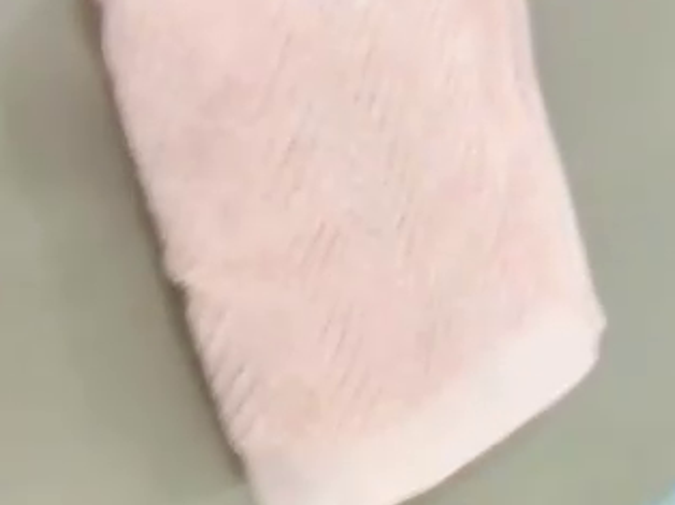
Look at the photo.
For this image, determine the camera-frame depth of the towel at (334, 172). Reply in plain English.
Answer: Estimated at 290 mm.
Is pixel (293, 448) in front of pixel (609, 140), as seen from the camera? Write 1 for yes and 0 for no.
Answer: 1
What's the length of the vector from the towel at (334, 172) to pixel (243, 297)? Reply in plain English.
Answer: It comes to 58 mm.
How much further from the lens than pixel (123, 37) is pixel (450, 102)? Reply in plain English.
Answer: About 55 mm.
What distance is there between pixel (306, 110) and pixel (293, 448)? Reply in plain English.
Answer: Close to 127 mm.
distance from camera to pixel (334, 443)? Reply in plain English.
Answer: About 291 mm from the camera.
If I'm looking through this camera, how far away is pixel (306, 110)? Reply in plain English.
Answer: Roughly 285 mm from the viewpoint.
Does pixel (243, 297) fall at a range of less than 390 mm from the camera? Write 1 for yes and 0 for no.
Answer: 1
